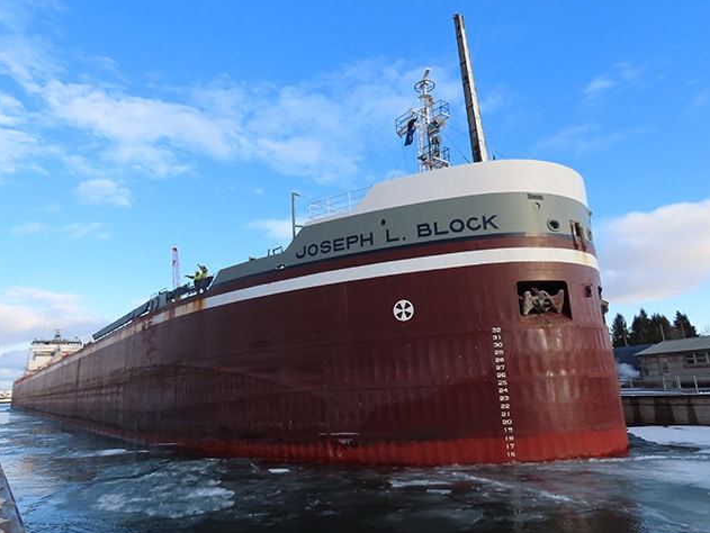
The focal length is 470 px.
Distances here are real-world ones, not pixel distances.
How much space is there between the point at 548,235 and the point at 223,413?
10.3m

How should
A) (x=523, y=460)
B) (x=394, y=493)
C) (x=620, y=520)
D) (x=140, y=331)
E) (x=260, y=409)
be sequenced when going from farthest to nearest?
(x=140, y=331)
(x=260, y=409)
(x=523, y=460)
(x=394, y=493)
(x=620, y=520)

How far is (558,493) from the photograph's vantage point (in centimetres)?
774

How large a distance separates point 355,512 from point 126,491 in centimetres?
539

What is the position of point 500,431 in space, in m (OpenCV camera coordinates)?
(3.15, 3.59, 10.30)

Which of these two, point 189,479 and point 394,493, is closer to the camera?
point 394,493

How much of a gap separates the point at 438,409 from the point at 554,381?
269cm

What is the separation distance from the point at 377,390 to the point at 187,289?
8753 mm

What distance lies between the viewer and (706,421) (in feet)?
51.5

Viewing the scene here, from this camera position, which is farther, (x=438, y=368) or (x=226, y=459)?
(x=226, y=459)

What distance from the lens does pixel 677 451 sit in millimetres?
11887

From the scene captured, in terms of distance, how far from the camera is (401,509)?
7.32 metres

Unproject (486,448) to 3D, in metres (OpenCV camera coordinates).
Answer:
(2.85, 3.95, 10.29)

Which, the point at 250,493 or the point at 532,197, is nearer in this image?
the point at 250,493

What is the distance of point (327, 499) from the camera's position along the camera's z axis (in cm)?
821

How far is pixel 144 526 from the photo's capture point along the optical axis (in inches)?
287

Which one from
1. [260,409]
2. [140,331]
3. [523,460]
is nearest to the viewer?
[523,460]

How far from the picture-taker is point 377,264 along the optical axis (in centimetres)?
1182

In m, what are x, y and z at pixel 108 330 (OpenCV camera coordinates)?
(-13.32, 3.45, 25.63)

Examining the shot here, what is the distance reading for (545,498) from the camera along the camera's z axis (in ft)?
24.5

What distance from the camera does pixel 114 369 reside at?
2238 centimetres

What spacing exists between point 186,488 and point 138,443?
10093mm

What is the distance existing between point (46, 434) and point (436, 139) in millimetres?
24679
